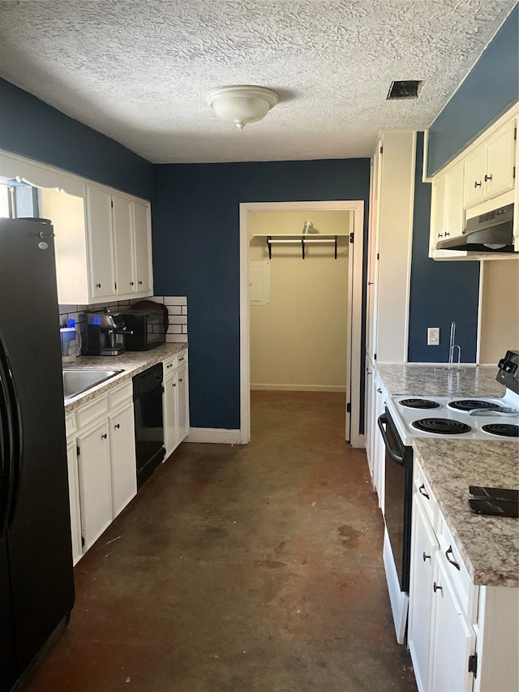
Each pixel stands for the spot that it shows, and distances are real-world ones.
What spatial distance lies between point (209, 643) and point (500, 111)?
2.34 metres

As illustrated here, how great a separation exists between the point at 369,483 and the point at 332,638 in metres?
1.62

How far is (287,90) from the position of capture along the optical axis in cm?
256

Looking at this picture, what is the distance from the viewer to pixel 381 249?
11.0 ft

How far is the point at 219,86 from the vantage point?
2502 mm

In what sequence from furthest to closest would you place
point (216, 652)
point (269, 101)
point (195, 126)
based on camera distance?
point (195, 126), point (269, 101), point (216, 652)

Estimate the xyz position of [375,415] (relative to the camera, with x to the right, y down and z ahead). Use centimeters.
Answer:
(77, 46, 345)

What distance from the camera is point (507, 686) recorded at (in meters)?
1.14

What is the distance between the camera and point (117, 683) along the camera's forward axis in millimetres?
1933

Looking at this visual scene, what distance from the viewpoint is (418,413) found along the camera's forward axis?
2.29 meters

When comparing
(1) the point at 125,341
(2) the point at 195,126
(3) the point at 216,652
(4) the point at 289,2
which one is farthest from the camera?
(1) the point at 125,341

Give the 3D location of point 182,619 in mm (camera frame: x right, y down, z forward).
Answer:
(-342, 1207, 2291)

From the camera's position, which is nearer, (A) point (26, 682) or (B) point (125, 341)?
(A) point (26, 682)

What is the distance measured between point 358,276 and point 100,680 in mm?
3271

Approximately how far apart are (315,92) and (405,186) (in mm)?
988

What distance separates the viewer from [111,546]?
290 centimetres

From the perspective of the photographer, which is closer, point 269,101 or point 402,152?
point 269,101

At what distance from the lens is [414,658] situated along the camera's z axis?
1.86 m

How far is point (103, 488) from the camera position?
112 inches

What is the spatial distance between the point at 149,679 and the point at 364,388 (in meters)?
2.89

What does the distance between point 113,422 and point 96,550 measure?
27.6 inches

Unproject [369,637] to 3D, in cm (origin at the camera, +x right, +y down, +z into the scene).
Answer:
(46, 122, 218)
